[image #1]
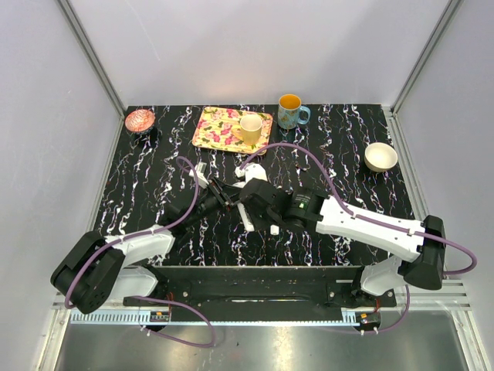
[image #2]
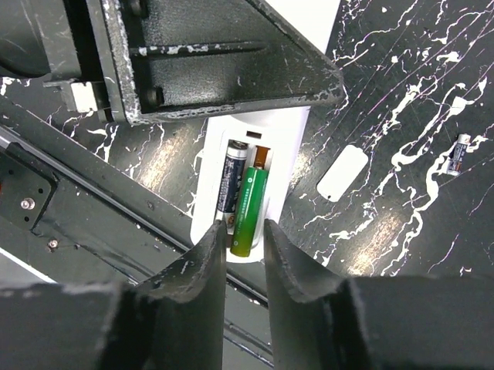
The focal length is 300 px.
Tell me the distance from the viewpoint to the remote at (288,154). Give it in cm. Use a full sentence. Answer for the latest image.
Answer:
The estimated depth of the remote at (288,154) from the camera is 14.2 cm.
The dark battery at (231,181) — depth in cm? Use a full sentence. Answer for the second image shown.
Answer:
Relative to the camera, the dark battery at (231,181) sits at a depth of 14.1 cm.
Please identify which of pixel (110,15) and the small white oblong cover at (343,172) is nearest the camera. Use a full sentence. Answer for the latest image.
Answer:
Of pixel (110,15) and the small white oblong cover at (343,172), the camera is closer to pixel (110,15).
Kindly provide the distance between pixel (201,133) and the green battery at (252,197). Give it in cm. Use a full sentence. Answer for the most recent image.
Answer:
A string stretched from pixel (201,133) to the green battery at (252,197) would measure 20.4 cm.
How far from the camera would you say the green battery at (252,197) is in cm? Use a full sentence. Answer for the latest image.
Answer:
Seen from the camera, the green battery at (252,197) lies at a depth of 14.2 cm.
